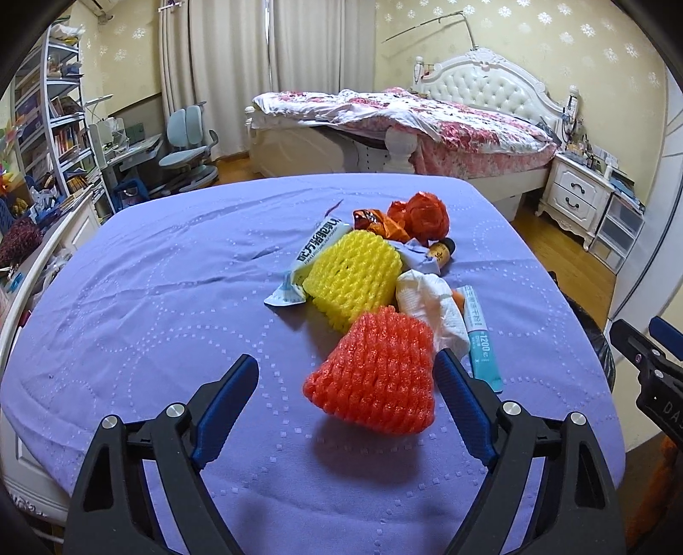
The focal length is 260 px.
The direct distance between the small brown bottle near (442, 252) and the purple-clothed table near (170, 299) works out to 0.27 meters.
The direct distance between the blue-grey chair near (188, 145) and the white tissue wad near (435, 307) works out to 2.61 meters.
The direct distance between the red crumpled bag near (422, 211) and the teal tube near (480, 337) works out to 0.12 meters.
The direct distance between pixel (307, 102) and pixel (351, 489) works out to 1.43 meters.
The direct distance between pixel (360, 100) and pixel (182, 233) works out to 1.11 meters.
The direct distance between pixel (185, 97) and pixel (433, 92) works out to 2.61 meters.
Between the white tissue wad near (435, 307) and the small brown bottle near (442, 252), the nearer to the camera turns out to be the white tissue wad.
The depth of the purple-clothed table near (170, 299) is 0.22 meters.
